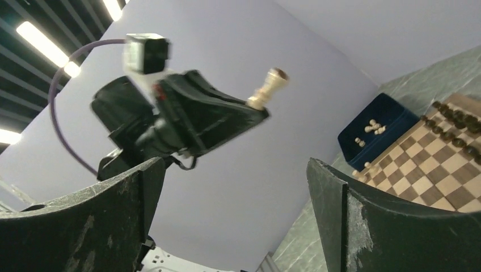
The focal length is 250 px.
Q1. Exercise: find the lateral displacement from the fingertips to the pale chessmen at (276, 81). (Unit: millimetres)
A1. Looks like 36 millimetres to the right.

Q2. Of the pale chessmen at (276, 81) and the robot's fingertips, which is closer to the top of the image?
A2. The pale chessmen at (276, 81) is closer to the top edge than the robot's fingertips.

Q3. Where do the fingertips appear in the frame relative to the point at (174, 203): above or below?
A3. In the frame, the fingertips are above the point at (174, 203).

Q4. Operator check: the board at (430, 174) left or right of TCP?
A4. Hmm, right.

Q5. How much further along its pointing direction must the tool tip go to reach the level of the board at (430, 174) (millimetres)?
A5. The board at (430, 174) is 136 millimetres ahead.

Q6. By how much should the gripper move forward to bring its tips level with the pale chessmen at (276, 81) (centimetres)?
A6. That'd be 10.9 centimetres.

